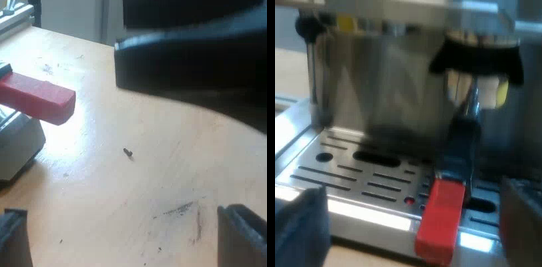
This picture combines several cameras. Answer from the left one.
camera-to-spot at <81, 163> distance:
0.428 m
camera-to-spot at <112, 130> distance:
0.485 m
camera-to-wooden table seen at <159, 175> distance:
0.428 m
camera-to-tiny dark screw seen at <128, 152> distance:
0.452 m
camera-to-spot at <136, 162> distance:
0.441 m
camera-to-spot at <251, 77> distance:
0.165 m
